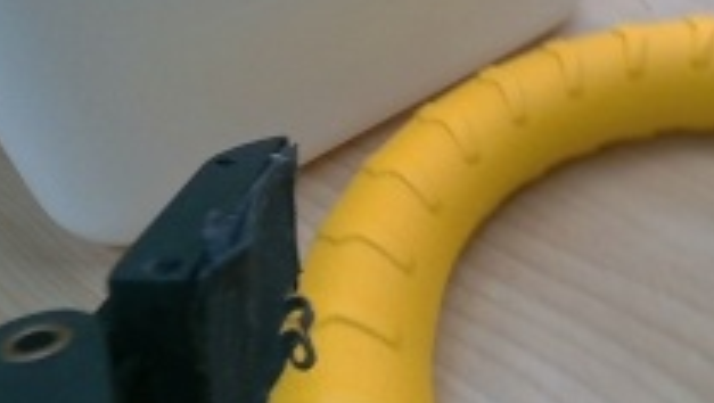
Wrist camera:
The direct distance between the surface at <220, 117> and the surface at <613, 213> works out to 133 mm.
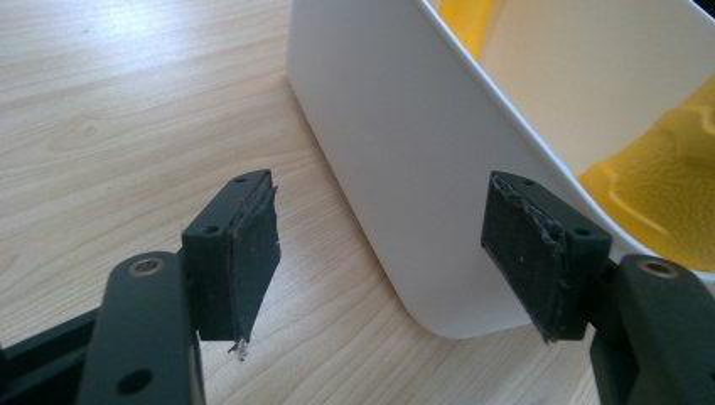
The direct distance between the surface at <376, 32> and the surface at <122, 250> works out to 175 mm.
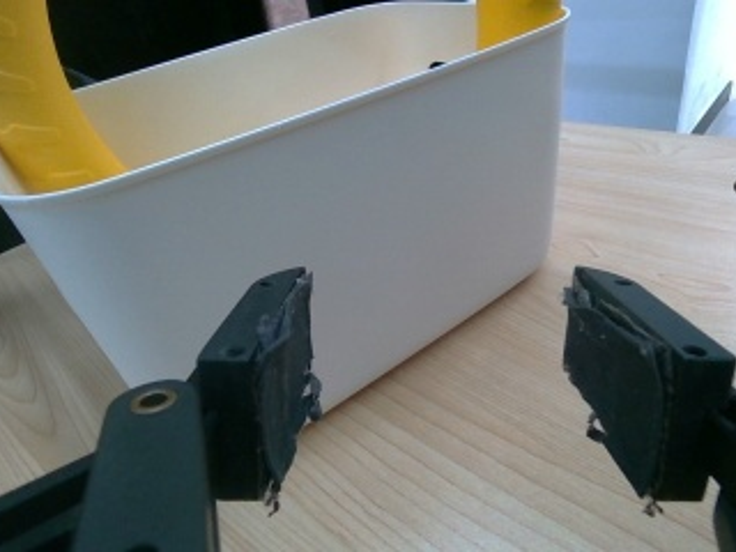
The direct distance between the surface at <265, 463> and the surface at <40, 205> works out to 115 mm.
